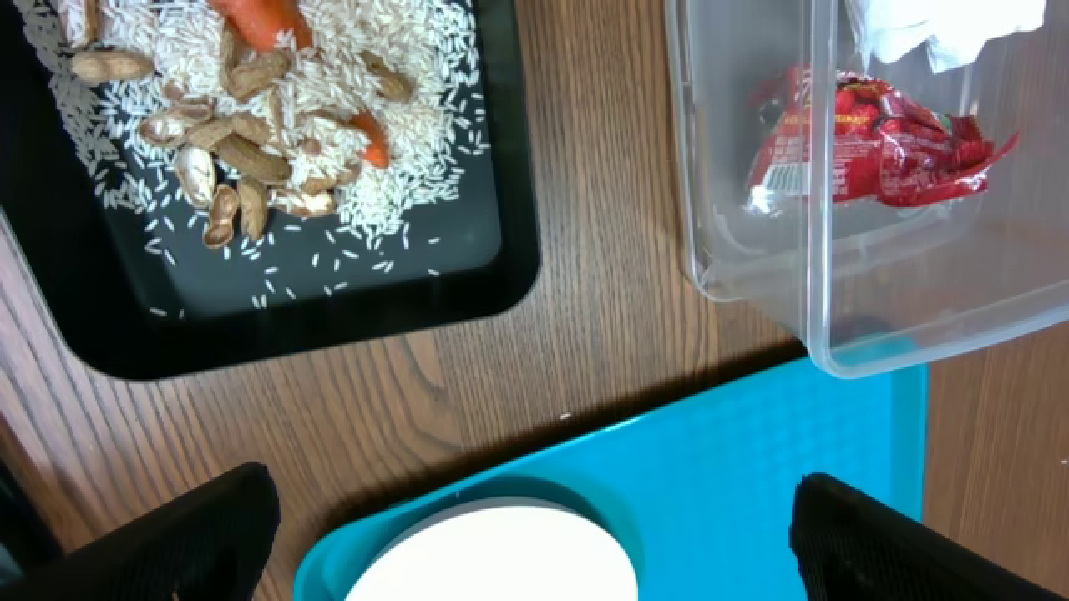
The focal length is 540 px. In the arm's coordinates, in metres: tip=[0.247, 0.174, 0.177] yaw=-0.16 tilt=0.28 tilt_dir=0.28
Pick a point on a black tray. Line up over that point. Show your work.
Black tray: at (102, 281)
Spot straight below the gripper: (439, 249)
Gap right in the image ≈ -0.140 m
Gap up in the image ≈ -0.004 m
Image right, in the arm's axes = (cos(yaw), sin(yaw)) = (cos(-0.16), sin(-0.16)) = (0.987, -0.159)
Image up, in the arm's axes = (-sin(yaw), cos(yaw)) = (0.159, 0.987)
Move = gap right × image right + gap up × image up = -0.140 × (0.987, -0.159) + (-0.004) × (0.159, 0.987) = (-0.139, 0.018) m
Target = tip + move = (0.247, 0.174) + (-0.139, 0.018) = (0.108, 0.192) m
Distance to move = √((-0.139)² + 0.018²) = 0.140 m
Lined up to begin with (within 0.02 m)? 0.140 ≥ 0.02, so no
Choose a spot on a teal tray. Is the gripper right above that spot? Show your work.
Teal tray: at (680, 476)
Spot straight below the gripper: (439, 249)
Gap right in the image ≈ 0.146 m
Gap up in the image ≈ -0.156 m
Image right, in the arm's axes = (cos(yaw), sin(yaw)) = (cos(-0.16), sin(-0.16)) = (0.987, -0.159)
Image up, in the arm's axes = (-sin(yaw), cos(yaw)) = (0.159, 0.987)
Move = gap right × image right + gap up × image up = 0.146 × (0.987, -0.159) + (-0.156) × (0.159, 0.987) = (0.119, -0.177) m
Target = tip + move = (0.247, 0.174) + (0.119, -0.177) = (0.366, -0.003) m
Distance to move = √(0.119² + (-0.177)²) = 0.213 m
Lined up (within 0.02 m)? 0.213 ≥ 0.02, so no
